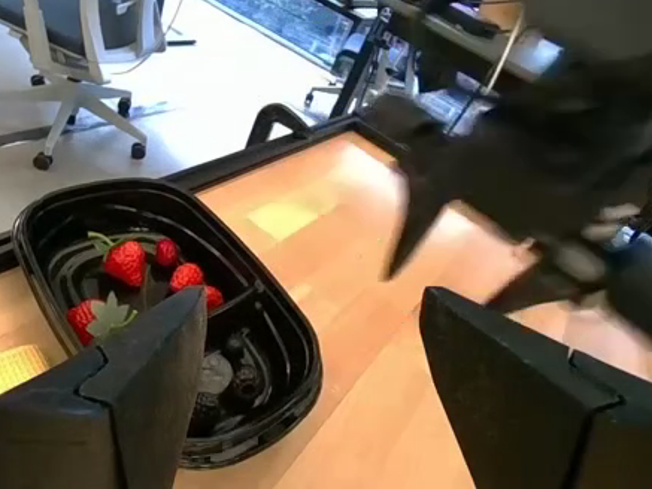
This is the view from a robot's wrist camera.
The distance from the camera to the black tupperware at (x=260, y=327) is 14 in.
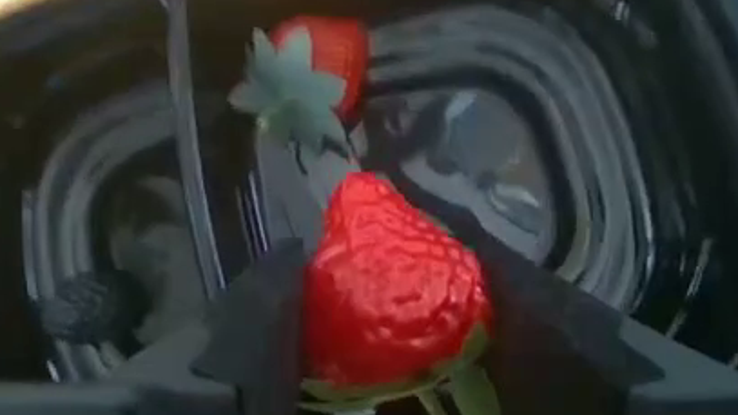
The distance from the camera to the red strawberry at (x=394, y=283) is 4 in.
